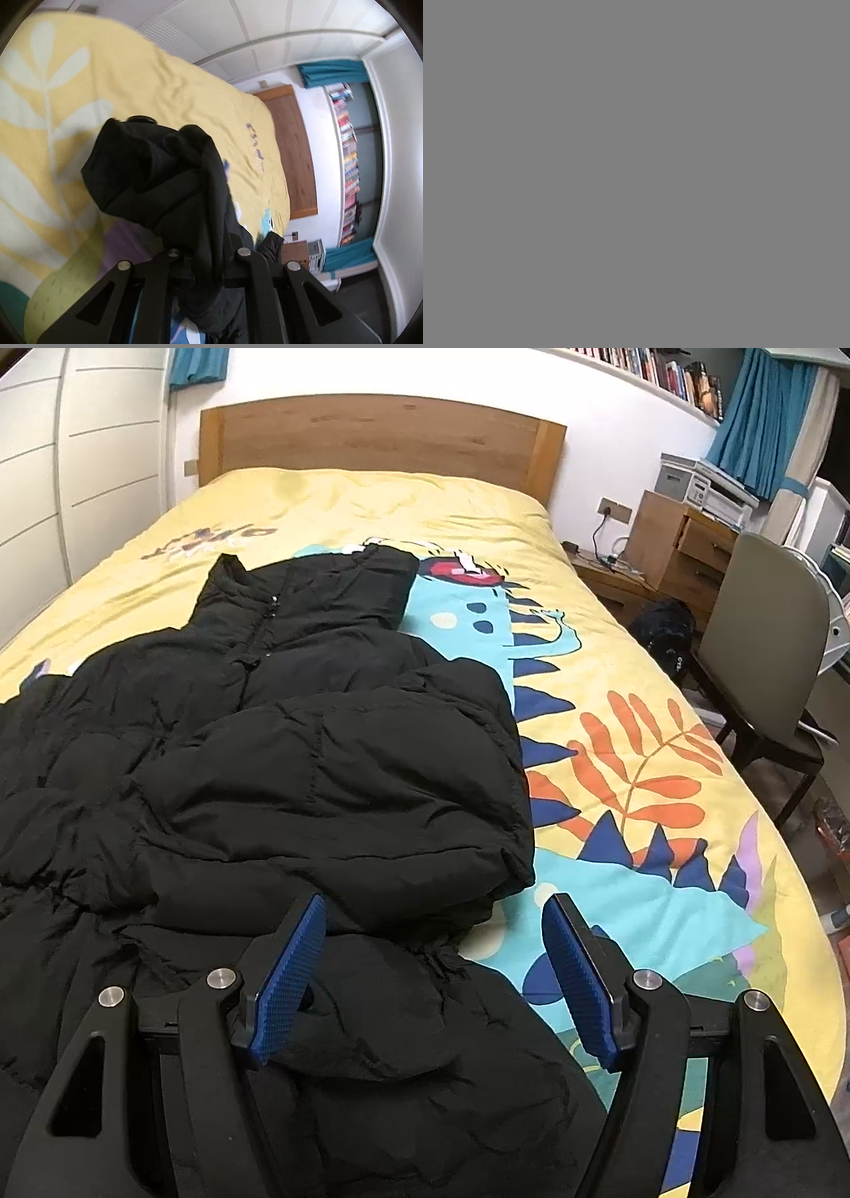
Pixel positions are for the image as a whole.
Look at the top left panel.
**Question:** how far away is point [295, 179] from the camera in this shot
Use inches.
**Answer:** 61 in

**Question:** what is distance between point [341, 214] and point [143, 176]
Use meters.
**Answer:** 2.29 m

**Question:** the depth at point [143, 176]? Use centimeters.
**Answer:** 8 cm

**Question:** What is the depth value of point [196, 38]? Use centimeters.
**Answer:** 61 cm

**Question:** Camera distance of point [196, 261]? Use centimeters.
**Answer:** 7 cm

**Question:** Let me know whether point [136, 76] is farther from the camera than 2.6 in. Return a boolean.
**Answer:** true

